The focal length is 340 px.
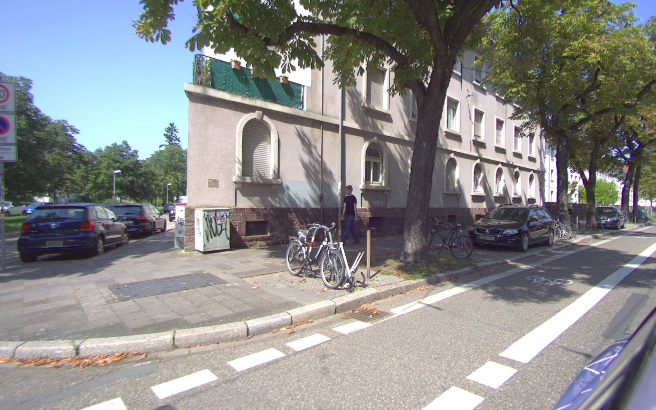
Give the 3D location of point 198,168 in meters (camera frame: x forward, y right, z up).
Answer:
(8.74, -3.23, 0.80)

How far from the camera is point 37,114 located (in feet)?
72.1

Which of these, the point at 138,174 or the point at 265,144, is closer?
the point at 265,144

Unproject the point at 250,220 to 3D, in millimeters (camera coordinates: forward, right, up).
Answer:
(9651, -2088, -542)

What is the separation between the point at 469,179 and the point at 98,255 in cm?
1707

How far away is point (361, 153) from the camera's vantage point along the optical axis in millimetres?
12829

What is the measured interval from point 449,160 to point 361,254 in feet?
35.5

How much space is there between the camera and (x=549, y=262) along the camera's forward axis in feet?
29.9

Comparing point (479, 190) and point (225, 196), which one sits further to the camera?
point (479, 190)

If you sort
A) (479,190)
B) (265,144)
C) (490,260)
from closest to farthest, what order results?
1. (490,260)
2. (265,144)
3. (479,190)

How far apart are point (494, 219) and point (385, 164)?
14.7ft

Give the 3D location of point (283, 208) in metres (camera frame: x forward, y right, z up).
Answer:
(10.41, -1.24, -0.23)

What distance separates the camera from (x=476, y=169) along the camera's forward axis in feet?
64.1

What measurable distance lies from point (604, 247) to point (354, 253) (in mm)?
10149

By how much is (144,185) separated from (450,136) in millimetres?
41438

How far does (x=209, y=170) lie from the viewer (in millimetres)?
8917

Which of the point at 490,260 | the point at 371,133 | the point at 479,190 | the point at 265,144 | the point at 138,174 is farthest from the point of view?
the point at 138,174

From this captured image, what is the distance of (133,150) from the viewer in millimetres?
46857

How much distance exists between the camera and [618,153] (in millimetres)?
32395

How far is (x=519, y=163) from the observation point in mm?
23256

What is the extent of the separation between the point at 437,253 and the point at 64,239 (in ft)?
32.2

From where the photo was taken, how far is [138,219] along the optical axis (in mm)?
13840

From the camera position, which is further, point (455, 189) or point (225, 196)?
point (455, 189)
